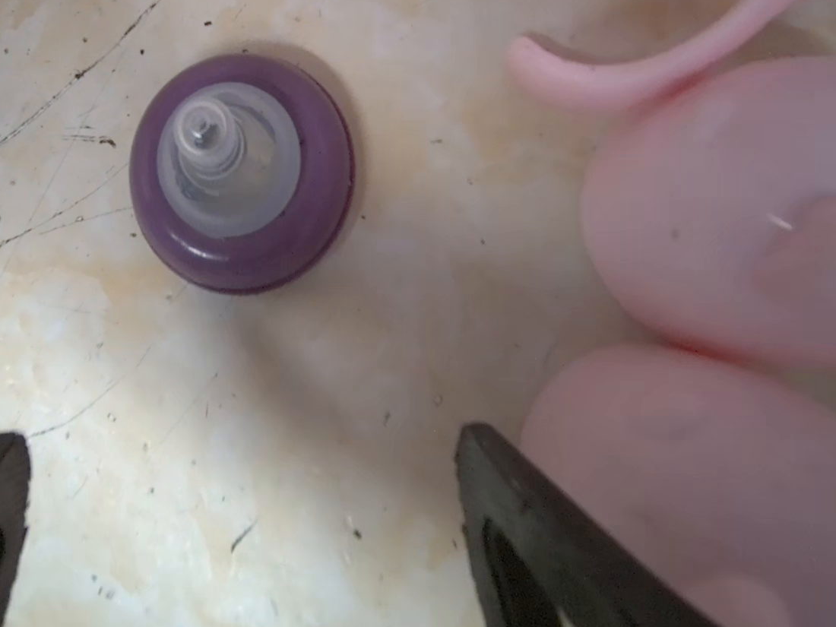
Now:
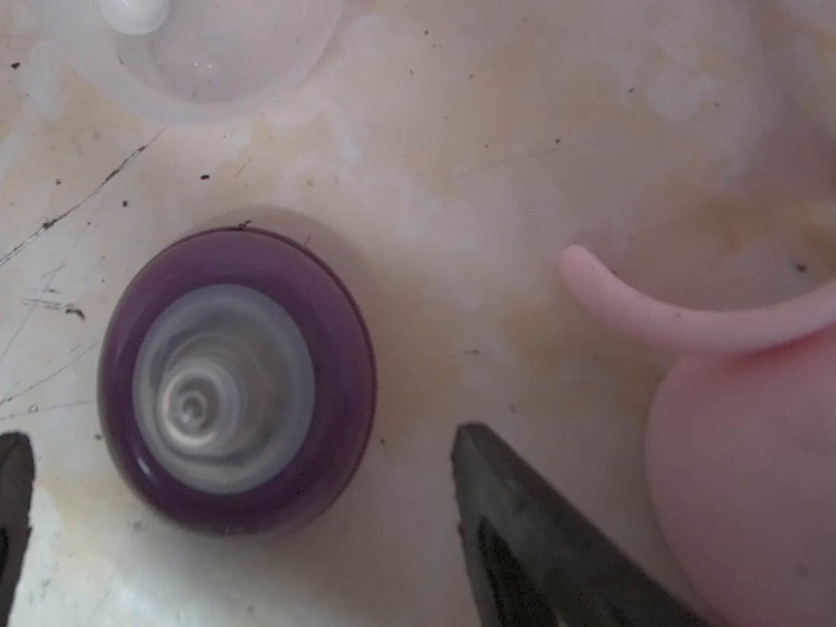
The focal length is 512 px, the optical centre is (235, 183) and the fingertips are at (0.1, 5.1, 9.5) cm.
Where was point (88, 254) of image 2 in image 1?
[114, 95]
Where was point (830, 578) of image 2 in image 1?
[696, 236]
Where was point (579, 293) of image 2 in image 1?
[522, 76]
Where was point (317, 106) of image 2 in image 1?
out of view
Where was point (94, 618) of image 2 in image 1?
[139, 367]
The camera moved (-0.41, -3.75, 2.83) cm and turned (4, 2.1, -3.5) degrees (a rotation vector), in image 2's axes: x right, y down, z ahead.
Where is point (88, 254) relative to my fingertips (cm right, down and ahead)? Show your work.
In image 1: (114, 95)
Lens distortion: small, but non-square pixels can throw off triangulation
Depth ≈ 14.6 cm
Right of the camera = (x − centre x) × depth / focal length = (88 − 235) × 14.6 / 512 = -4.2 cm
Down from the camera = (y − centre y) × depth / focal length = (254 − 183) × 14.6 / 512 = 2.0 cm
Offset = (right, down, depth) − fingertips = (-4.2, 2.0, 14.6) − (0.1, 5.1, 9.5) = (-4.3, -3.1, 5.1) cm
Would closing now pinch that exact spot? no
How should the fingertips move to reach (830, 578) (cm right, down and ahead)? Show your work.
In image 1: (696, 236)
Lens distortion: small
Without the rotation = (696, 236) rotated by (-4, -2.1, 3.5) degrees = (663, 297)
Shift in y = 297 − 578 = -281 px
Pixels from centre = 297 − 183 = 114 px
Depth = (focal length × move down − pixels from centre × move ahead) / shift = (512 × (-3.75) − 114 × 2.83) / (-281) = (-1920 − 322.62) / (-281) = -2242.62 / (-281) = 8.0 cm
Right of the camera ≈ 9.3 cm
Down from the camera ≈ 5.8 cm
Offset = (right, down, depth) − fingertips = (9.3, 5.8, 8.0) − (0.1, 5.1, 9.5) = (9.2, 0.7, -1.5) cm
Would closing now pinch that exact spot? no
